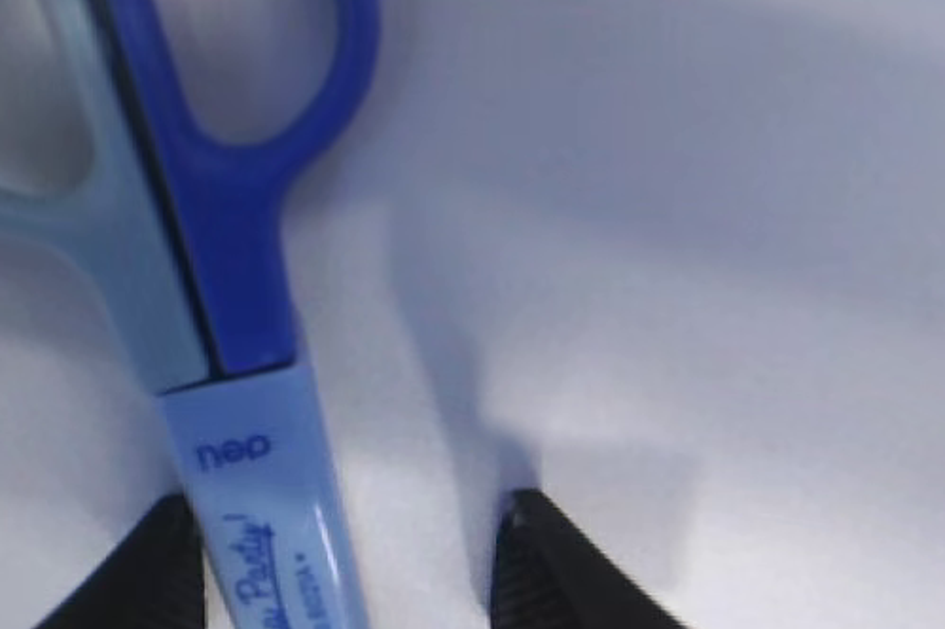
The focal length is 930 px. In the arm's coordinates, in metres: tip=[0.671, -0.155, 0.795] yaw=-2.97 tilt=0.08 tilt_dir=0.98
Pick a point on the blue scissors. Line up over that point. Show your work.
Blue scissors: pixel (178, 249)
Where the gripper would land: (342, 521)
Error right in the image ≈ -0.016 m
Error up in the image ≈ 0.041 m
Image right, in the arm's axes = (cos(yaw), sin(yaw)) = (cos(-2.97), sin(-2.97)) = (-0.985, -0.171)
Image up, in the arm's axes = (-sin(yaw), cos(yaw)) = (0.171, -0.985)
Move = error right × image right + error up × image up = -0.016 × (-0.985, -0.171) + 0.041 × (0.171, -0.985) = (0.023, -0.038) m
New position = tip + move = (0.671, -0.155) + (0.023, -0.038) = (0.694, -0.193) m
Distance to move = √(0.023² + (-0.038)²) = 0.044 m
Lined up already (within 0.02 m)? 0.044 ≥ 0.02, so no
